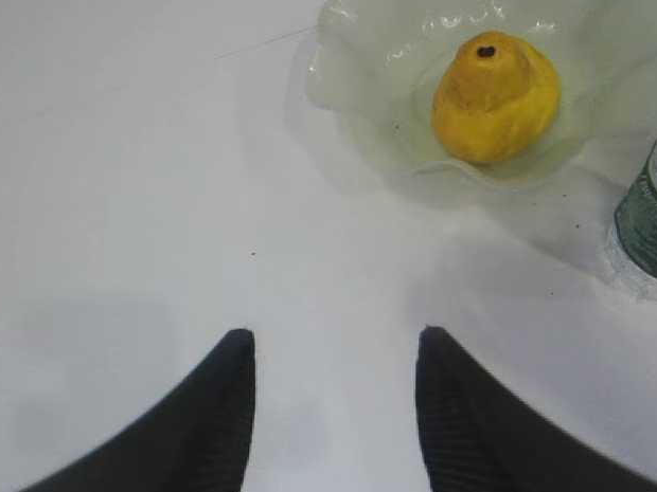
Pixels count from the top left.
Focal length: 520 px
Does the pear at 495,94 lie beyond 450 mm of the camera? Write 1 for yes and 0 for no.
0
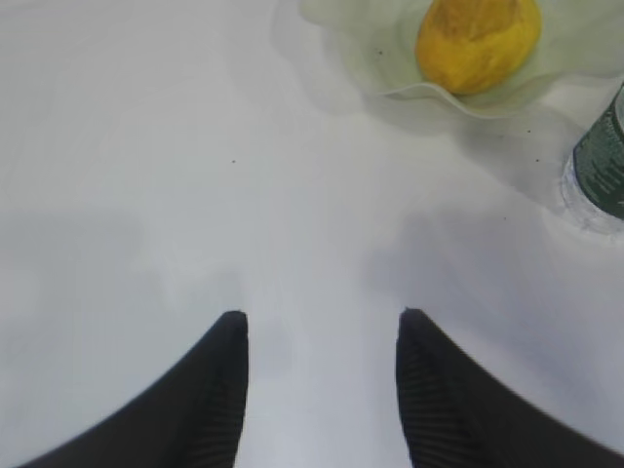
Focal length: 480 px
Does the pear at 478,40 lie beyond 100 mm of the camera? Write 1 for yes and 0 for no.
1
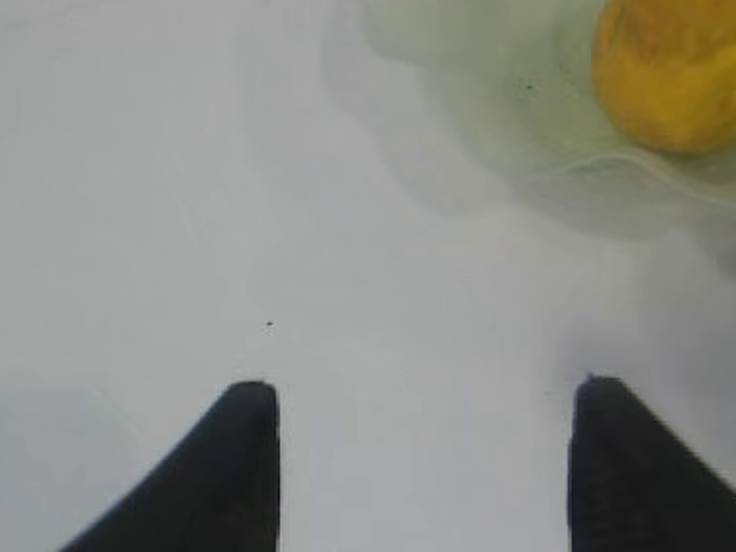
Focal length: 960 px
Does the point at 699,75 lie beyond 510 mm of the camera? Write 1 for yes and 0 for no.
0
